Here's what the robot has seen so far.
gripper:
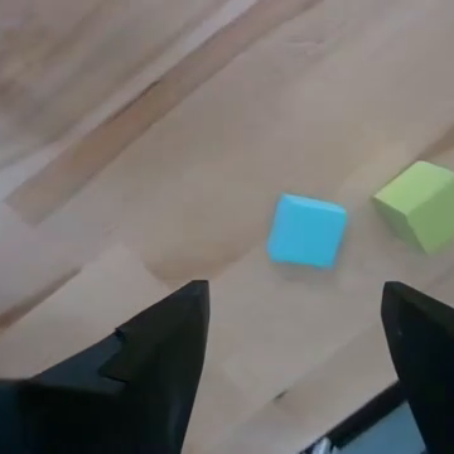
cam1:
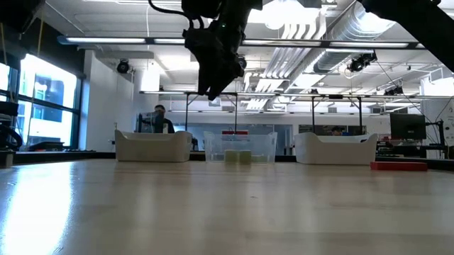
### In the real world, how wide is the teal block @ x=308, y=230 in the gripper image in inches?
1.4 inches

